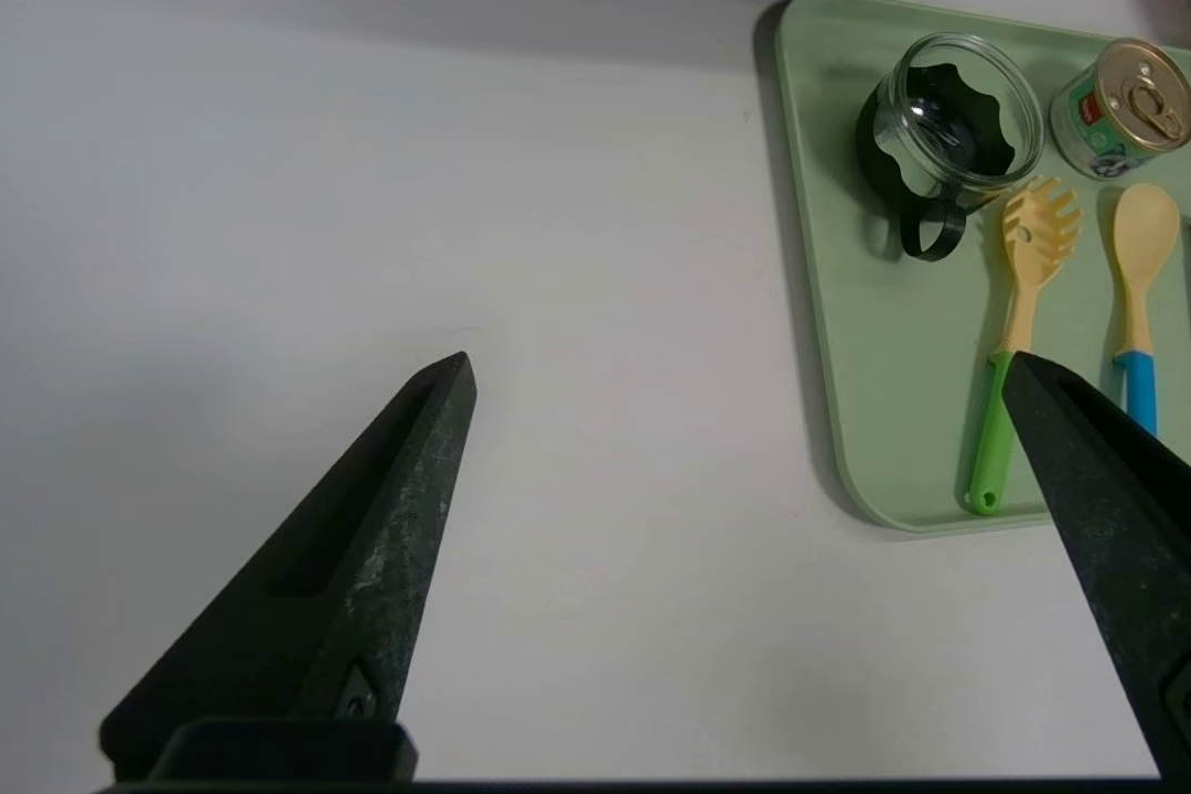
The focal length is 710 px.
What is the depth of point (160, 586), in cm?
22.7
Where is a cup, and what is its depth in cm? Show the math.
Location: (924, 174)
Edges: (880, 199), (1015, 66)
Size in the image = √((1015 − 880)² + (199 − 66)²) = 190 px
Real size ≈ 8.7 cm
Depth = focal length × real size / size in the image = 710 × 8.7 / 190 = 32.5 cm
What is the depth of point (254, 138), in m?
0.27
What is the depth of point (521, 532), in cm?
26.2
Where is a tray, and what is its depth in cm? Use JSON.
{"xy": [909, 312], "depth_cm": 33.2}
